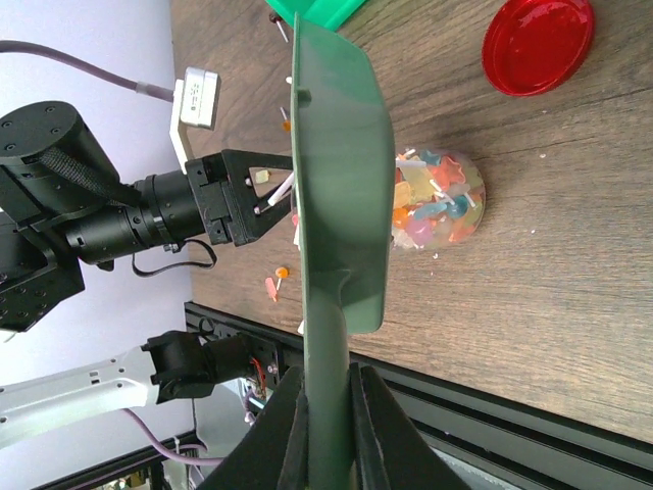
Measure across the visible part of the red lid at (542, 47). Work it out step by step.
Actual span ≈ 6.5 cm
Edge pixels: (483, 47), (589, 47)
Span in pixels = 589 - 483 = 106 px
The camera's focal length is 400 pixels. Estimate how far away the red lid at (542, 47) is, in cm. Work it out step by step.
Distance = focal length × actual span / span in pixels = 400 × 6.5 / 106 = 24.5 cm
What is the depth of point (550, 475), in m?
0.266
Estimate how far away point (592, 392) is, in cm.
24.4
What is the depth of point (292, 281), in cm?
50.8
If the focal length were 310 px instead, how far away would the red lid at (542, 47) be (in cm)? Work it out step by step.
Distance = focal length × actual span / span in pixels = 310 × 6.5 / 106 = 19.0 cm
